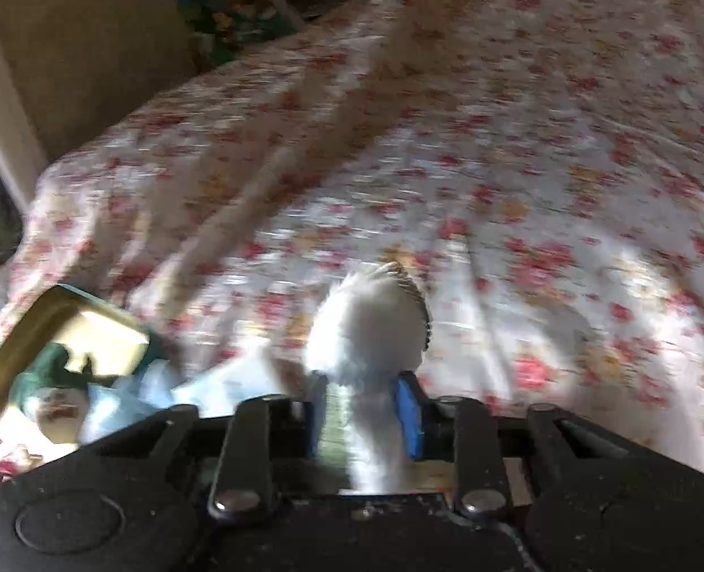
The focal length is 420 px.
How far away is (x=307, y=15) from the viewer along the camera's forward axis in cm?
87.4

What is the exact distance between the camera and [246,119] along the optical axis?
430 millimetres

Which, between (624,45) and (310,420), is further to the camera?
(624,45)

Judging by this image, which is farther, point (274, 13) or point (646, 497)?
point (274, 13)

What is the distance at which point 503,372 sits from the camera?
0.24 metres

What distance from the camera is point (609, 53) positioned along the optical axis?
0.48 metres

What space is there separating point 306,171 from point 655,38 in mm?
597

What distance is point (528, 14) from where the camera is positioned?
21.80 inches

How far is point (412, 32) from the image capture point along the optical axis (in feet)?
1.78

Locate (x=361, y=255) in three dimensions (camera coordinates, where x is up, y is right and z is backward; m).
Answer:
(0.025, 0.007, -0.338)

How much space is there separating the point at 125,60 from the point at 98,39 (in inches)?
2.54

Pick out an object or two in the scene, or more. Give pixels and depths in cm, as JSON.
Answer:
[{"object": "white packet", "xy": [240, 378], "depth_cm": 26.8}, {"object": "white fluffy plush toy", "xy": [366, 333], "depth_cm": 12.3}, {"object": "pale blue face mask", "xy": [120, 401], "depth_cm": 24.6}, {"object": "green-hatted plush", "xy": [54, 384], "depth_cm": 26.1}, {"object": "floral bedsheet", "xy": [521, 158], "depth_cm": 38.1}]

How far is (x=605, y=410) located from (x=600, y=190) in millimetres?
212

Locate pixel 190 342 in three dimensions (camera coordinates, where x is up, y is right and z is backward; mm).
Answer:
(-47, -133, -328)

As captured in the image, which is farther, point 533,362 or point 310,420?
point 533,362

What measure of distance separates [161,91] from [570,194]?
2.173 feet

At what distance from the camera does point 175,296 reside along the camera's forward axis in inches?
13.93

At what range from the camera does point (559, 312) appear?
257mm
